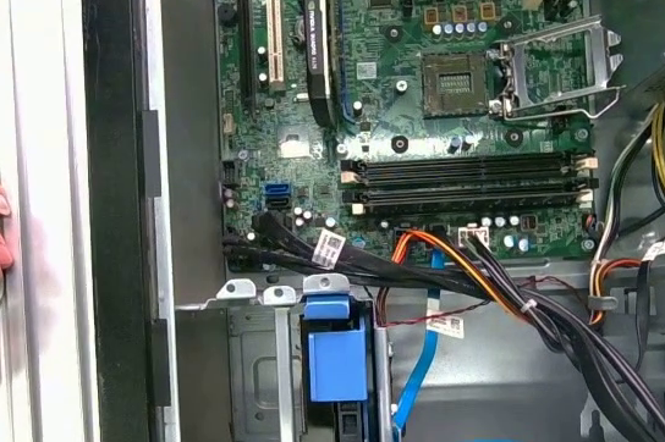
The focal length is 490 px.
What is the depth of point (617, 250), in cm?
32.0
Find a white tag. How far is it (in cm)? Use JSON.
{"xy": [330, 243], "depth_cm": 25.2}
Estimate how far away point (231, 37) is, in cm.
33.0
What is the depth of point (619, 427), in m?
0.21
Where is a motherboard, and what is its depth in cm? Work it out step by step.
Position in the image: (368, 123)
Edge pixels: (221, 125), (591, 125)
Size in pixels = 591 - 221 = 370 px
True size ~ 24.5 cm
Distance = focal length * true size / size in pixels = 490 * 24.5 / 370 = 32.4 cm
